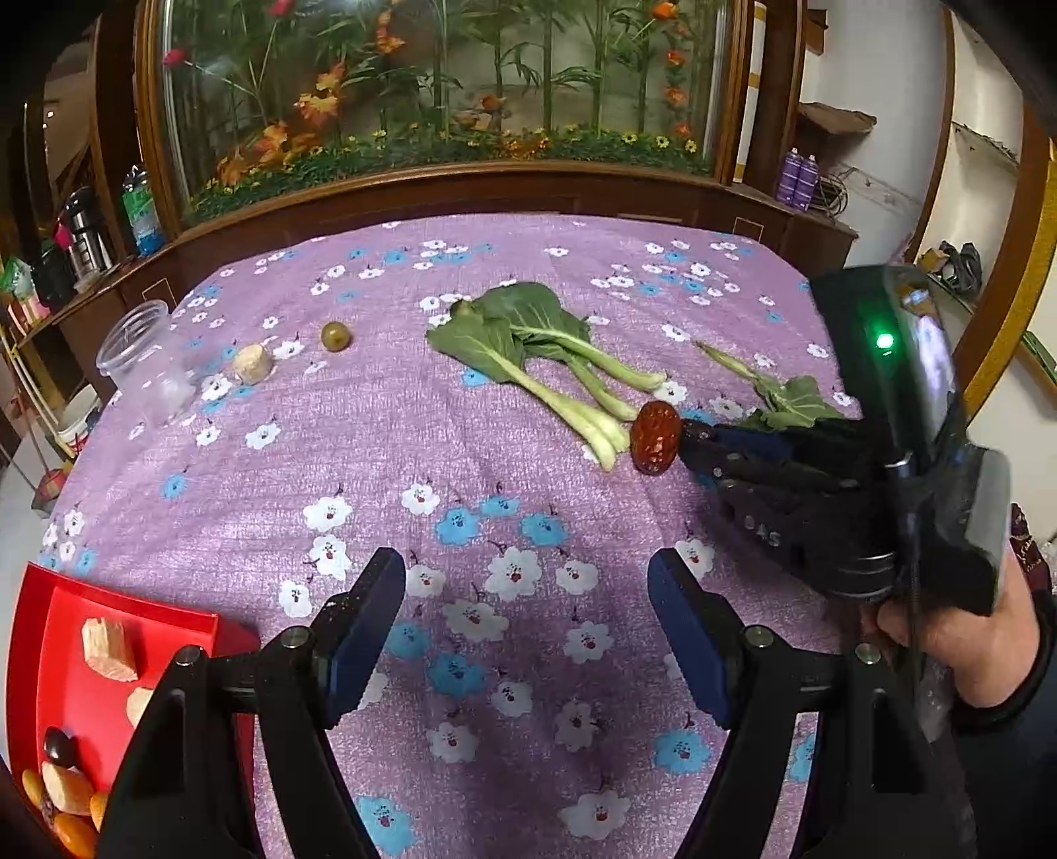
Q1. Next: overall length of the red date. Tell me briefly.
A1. The maximum extent of the red date is roughly 41mm.

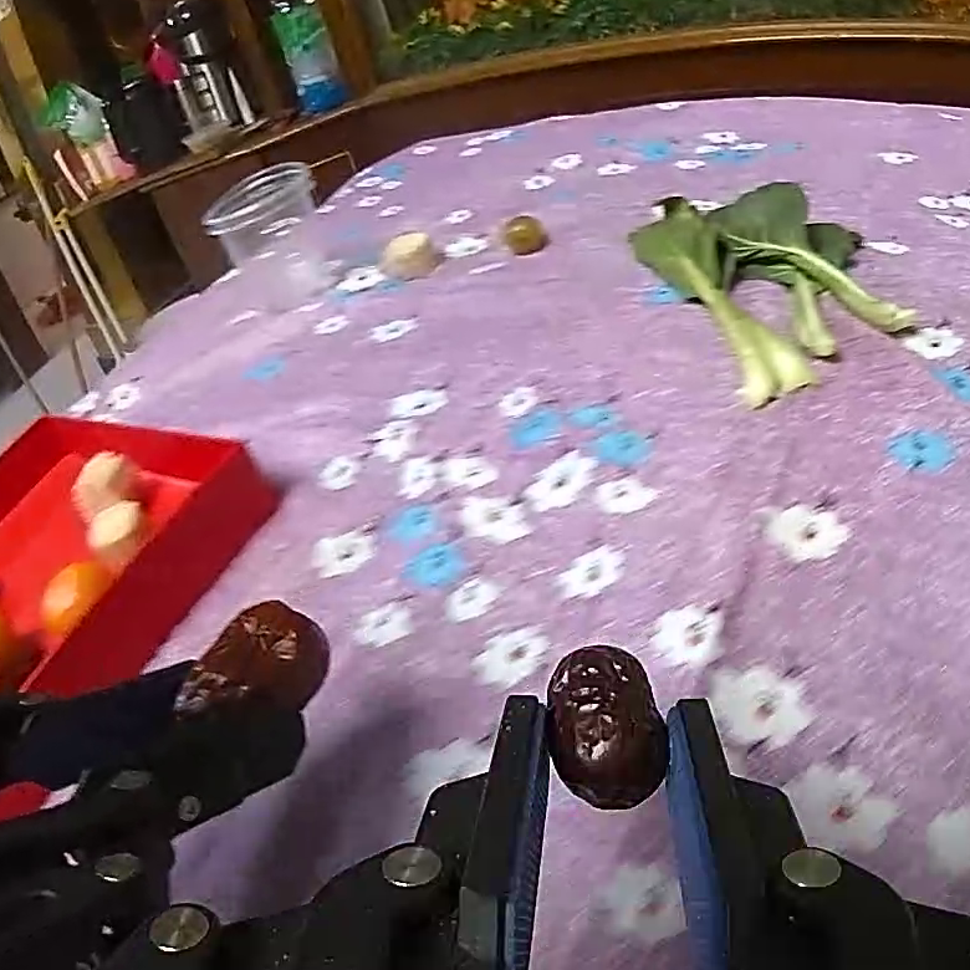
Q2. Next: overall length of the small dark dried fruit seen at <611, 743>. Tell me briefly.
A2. The maximum extent of the small dark dried fruit seen at <611, 743> is roughly 27mm.

